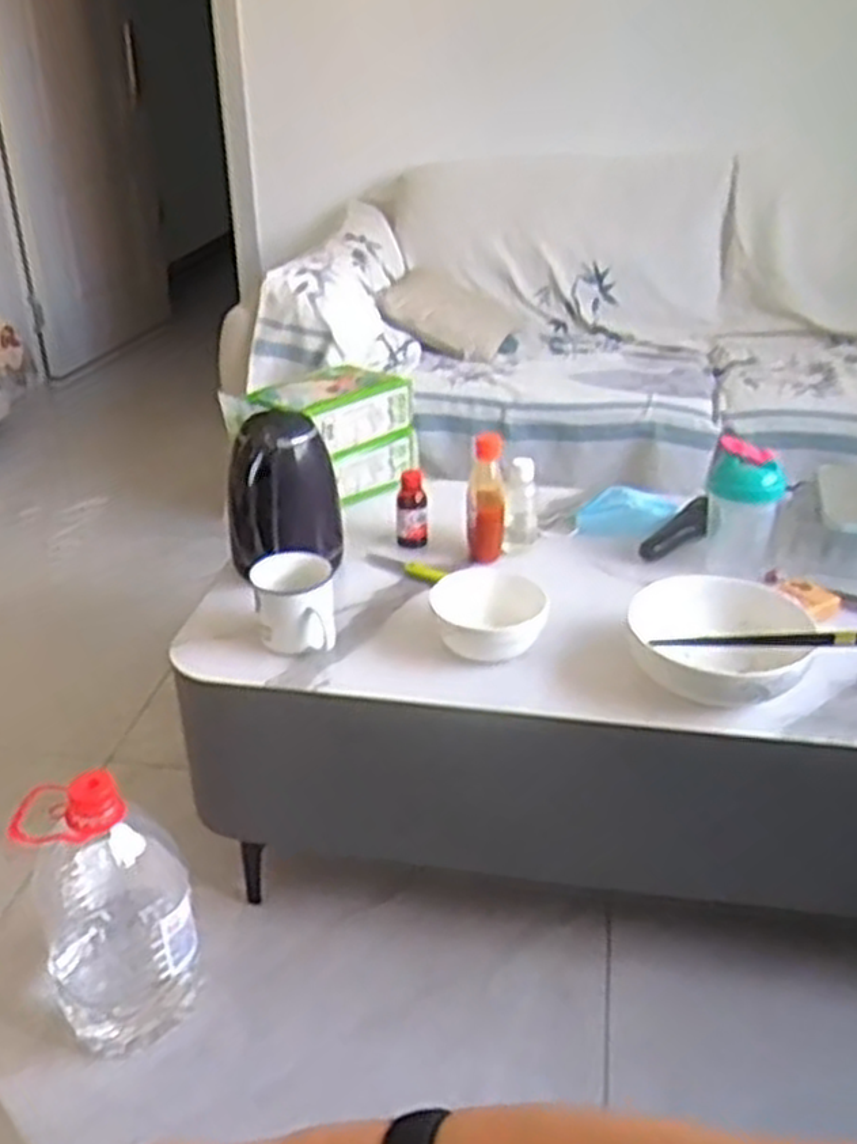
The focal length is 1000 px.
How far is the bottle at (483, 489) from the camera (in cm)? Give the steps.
Endpoints: (485, 431), (485, 564)
Actual span ≈ 18.1 cm
Apparent span = 564 − 431 = 133 px
Depth = focal length × actual span / apparent span = 1000 × 18.1 / 133 = 136.1 cm
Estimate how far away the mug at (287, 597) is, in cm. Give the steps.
Endpoints: (294, 551), (294, 656)
Actual span ≈ 12.4 cm
Apparent span = 656 − 551 = 105 px
Depth = focal length × actual span / apparent span = 1000 × 12.4 / 105 = 118.1 cm
